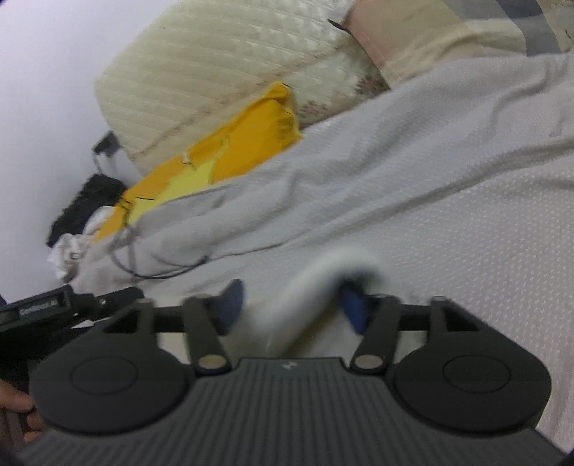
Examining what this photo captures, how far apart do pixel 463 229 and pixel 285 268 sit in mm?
170

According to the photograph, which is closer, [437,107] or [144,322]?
[144,322]

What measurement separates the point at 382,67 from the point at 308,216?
15.81 inches

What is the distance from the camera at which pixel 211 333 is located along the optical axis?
0.068 m

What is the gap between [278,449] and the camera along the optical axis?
3.3cm

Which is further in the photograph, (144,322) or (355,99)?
(355,99)

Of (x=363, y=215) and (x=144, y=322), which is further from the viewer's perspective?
(x=363, y=215)

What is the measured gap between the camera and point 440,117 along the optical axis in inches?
11.22

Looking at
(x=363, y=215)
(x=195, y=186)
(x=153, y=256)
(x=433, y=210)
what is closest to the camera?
(x=433, y=210)

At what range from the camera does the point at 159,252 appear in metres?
0.410

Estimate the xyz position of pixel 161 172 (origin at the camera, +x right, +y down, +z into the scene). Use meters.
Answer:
(-0.402, -0.155, 0.723)

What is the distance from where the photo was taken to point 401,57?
1.417 ft

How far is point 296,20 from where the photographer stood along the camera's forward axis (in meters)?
0.560

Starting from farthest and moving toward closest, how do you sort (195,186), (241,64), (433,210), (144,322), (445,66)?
(241,64) > (195,186) > (445,66) > (433,210) > (144,322)

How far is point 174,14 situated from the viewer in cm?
55.8

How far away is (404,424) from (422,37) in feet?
2.001

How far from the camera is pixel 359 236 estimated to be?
0.801 ft

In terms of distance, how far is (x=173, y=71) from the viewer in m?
0.663

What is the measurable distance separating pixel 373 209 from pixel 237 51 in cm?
64.4

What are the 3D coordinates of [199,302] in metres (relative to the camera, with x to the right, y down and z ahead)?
(-0.034, 0.029, 0.088)

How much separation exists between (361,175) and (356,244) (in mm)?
100

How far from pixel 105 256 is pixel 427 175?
0.591 metres

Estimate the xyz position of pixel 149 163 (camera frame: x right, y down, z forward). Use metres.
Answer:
(-0.529, -0.220, 0.848)
